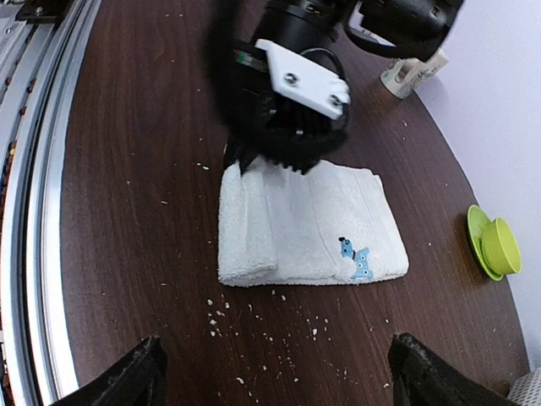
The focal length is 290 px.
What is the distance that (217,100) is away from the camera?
0.293 meters

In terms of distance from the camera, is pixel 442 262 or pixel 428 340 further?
pixel 442 262

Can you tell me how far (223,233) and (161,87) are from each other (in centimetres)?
17.4

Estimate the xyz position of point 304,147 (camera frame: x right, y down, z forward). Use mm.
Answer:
(13, -24, 127)

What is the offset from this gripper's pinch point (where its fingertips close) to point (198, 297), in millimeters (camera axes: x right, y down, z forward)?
(-57, 14, 102)

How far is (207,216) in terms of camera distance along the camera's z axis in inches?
8.93

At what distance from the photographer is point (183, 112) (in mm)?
264

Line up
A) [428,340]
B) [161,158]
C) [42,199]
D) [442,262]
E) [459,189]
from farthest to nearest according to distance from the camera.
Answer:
[459,189]
[442,262]
[428,340]
[161,158]
[42,199]

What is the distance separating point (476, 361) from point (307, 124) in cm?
42.5

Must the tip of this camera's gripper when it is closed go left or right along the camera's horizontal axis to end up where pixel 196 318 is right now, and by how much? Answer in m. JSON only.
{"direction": "left", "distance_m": 0.057}

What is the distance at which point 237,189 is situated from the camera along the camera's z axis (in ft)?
0.724

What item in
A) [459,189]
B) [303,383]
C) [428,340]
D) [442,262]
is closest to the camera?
[303,383]

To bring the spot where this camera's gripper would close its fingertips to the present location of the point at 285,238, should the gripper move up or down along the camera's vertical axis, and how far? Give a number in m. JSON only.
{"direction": "up", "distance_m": 0.024}

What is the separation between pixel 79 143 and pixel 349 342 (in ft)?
0.958

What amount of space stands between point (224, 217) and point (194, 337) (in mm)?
90

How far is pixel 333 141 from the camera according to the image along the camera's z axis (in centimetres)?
12.8

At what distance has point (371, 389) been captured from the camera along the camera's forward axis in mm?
216

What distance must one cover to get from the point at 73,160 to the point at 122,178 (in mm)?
47

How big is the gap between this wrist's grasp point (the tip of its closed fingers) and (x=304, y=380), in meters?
0.138

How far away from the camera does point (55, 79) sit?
0.210 metres

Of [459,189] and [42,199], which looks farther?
[459,189]

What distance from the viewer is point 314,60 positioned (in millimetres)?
178

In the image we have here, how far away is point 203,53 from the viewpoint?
321 millimetres

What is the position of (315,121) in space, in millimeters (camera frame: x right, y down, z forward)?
(19, -36, 127)

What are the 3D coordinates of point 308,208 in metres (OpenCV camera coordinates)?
(0.031, 0.007, 0.262)

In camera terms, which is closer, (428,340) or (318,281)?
(318,281)

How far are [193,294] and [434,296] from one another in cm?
29.2
